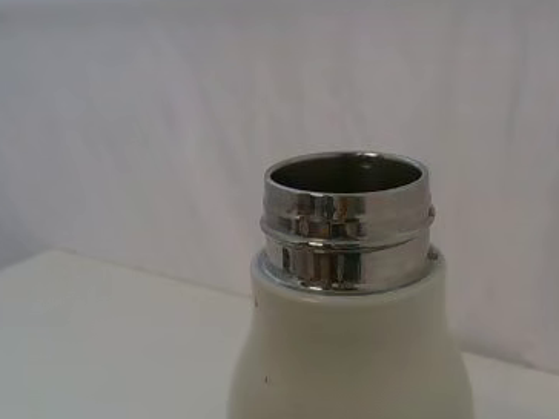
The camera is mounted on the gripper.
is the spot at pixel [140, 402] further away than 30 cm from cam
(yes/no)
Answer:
Yes.
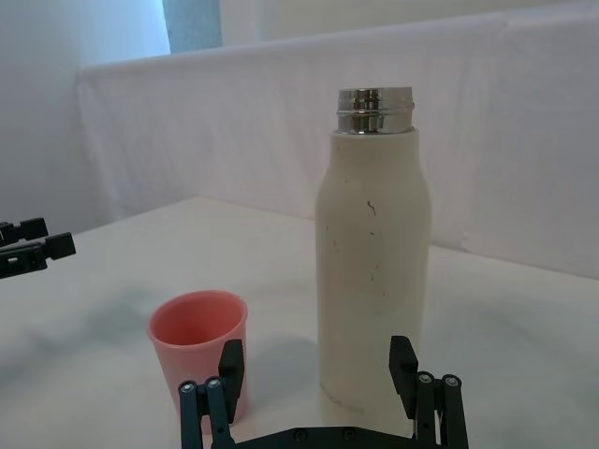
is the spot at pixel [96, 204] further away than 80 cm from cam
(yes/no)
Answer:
Yes.
